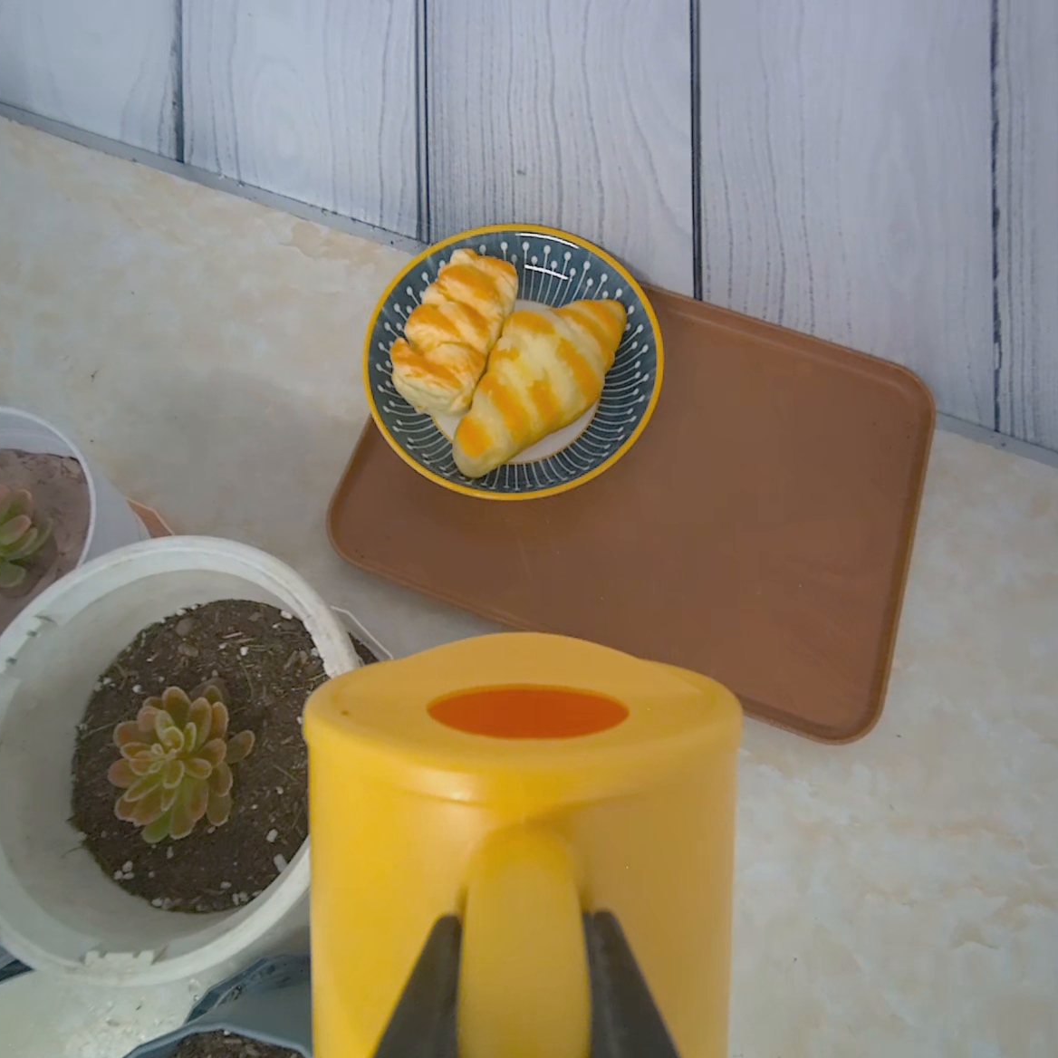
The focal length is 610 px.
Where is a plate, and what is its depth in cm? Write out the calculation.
Position in the image: (564, 265)
Endpoints: (365, 362), (662, 362)
Size in pixels = 662 - 365 = 297 px
Actual size ≈ 20.5 cm
Depth = focal length · actual size / size in pixels = 610 · 20.5 / 297 = 42.1 cm
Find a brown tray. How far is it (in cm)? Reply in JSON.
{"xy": [727, 556], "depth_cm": 41.7}
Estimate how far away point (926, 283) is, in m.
0.372
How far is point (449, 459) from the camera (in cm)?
41.3
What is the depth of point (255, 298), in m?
0.484
